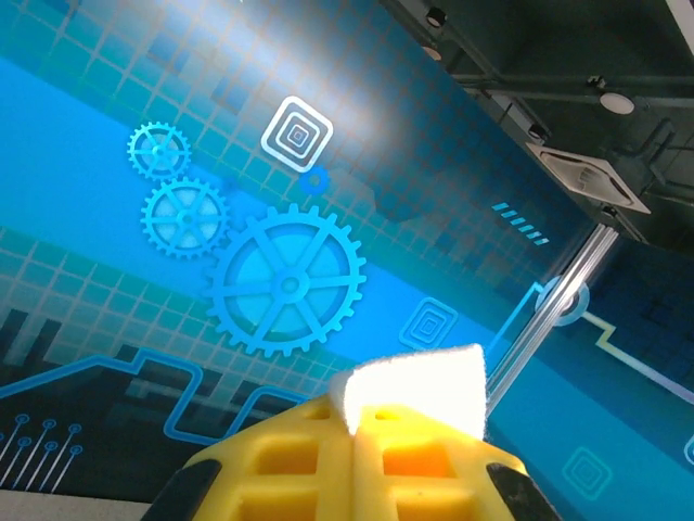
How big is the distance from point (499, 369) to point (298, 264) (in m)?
0.599

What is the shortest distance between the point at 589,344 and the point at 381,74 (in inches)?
27.97

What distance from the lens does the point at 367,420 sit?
0.250 ft

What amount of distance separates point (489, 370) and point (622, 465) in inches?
12.60

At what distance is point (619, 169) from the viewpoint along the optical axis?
3374 millimetres

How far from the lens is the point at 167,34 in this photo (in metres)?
0.524

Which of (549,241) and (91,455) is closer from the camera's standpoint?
(91,455)

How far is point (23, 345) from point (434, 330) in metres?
0.718

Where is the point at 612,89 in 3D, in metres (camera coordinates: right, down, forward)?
(1.870, -1.200, 2.944)

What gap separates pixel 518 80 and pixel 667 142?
4.262 ft

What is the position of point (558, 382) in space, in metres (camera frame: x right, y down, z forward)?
(0.468, 0.270, 0.924)

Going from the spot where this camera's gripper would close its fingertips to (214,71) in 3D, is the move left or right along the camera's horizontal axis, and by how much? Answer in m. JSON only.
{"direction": "left", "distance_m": 0.179}

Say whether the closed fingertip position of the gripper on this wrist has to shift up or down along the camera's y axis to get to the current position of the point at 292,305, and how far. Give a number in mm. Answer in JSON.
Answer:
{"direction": "down", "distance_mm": 46}

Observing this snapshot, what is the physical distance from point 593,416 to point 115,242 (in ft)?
3.025

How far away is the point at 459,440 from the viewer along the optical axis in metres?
0.070

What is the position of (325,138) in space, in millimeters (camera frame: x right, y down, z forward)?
(-33, -188, 655)

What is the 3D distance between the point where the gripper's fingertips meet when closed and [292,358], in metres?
0.718

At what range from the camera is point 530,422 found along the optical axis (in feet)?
3.079

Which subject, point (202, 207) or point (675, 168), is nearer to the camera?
point (202, 207)

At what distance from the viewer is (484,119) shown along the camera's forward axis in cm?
75.1

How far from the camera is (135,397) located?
69.1 cm

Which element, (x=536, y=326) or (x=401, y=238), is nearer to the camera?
(x=401, y=238)

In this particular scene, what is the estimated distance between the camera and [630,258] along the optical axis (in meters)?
0.909

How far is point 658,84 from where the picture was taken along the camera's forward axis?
2688 millimetres

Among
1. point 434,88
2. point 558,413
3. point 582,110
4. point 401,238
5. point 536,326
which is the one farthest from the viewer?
point 582,110

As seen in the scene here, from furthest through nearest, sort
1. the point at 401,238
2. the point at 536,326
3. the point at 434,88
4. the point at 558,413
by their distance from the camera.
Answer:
the point at 536,326
the point at 558,413
the point at 401,238
the point at 434,88

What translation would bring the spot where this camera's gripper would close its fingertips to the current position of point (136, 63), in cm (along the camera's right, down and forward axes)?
(-26.5, -28.0, 42.9)
